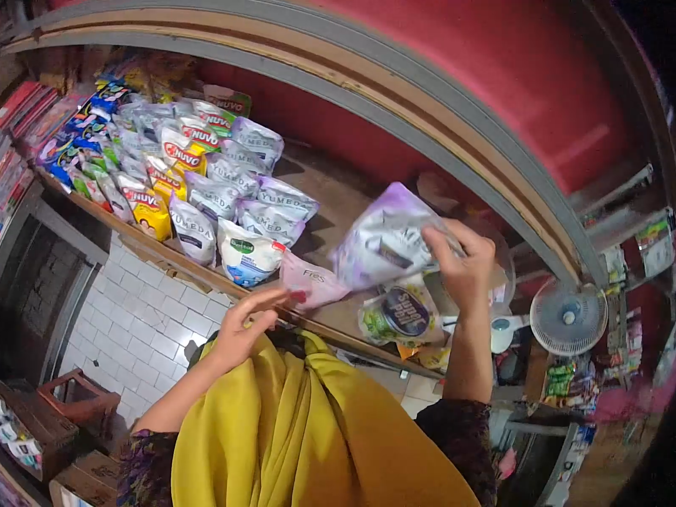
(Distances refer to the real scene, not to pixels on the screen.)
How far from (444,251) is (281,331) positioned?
430mm

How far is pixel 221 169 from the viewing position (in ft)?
1.58

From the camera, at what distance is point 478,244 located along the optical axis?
0.25 metres

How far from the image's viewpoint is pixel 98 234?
3.271 feet

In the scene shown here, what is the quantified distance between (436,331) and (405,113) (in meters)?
0.39

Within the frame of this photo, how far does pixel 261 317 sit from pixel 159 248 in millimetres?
399

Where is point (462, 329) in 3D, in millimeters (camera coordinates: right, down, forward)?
(160, 94, 291)

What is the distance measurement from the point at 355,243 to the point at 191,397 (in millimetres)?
310

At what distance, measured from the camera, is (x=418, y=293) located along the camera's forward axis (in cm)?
48.8

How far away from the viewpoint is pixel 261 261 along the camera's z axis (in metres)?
0.48

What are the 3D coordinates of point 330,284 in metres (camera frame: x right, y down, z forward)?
(-0.014, 0.057, 0.478)

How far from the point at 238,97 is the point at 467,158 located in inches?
21.06

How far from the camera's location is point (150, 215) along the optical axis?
1.421 feet

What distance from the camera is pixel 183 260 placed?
530mm

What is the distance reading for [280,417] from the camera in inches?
8.30

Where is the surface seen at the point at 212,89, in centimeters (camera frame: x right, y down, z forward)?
(-29.4, -41.3, 49.1)

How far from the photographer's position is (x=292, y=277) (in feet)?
1.56
